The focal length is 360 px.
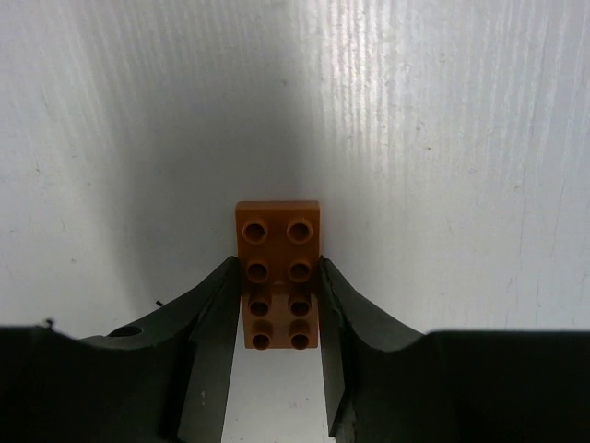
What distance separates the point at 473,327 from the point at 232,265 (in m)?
0.115

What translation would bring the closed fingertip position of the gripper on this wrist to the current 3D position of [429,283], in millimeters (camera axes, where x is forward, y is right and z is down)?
(7, 64, 8)

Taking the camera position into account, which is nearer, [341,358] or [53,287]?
[341,358]

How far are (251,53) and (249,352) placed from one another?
126 millimetres

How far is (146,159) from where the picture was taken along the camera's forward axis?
0.439 feet

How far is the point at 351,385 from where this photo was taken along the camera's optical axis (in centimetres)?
6.4

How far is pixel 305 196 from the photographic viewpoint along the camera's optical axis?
0.140 meters

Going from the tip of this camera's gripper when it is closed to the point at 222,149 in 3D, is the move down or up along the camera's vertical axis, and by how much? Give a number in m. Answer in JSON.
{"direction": "up", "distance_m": 0.045}

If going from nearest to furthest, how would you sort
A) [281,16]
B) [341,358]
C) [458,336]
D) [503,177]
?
[458,336] → [341,358] → [281,16] → [503,177]

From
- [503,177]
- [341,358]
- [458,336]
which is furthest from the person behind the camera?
[503,177]

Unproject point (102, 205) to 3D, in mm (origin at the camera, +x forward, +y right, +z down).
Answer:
(140, -75, -8)

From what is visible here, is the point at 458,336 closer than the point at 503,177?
Yes

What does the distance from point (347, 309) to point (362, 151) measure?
0.217ft

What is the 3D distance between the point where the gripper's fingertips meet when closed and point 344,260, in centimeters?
2.7

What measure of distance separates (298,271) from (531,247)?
0.326 ft

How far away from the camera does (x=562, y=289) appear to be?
159 millimetres

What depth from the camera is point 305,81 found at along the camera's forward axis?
0.125m

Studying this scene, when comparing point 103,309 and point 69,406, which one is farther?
point 103,309

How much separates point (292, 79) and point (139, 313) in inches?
4.61

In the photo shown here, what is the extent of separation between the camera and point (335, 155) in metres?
0.135

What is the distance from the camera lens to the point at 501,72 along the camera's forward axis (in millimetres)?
125

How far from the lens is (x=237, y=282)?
0.438 ft

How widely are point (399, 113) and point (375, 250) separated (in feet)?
0.179

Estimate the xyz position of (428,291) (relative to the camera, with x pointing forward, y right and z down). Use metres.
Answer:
(0.158, 0.058, 0.028)

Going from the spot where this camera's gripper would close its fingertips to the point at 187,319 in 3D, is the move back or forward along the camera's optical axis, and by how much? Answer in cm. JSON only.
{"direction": "back", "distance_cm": 6.6}

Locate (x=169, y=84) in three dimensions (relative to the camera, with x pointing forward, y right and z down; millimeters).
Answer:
(124, -44, -49)

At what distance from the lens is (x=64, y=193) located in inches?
5.42
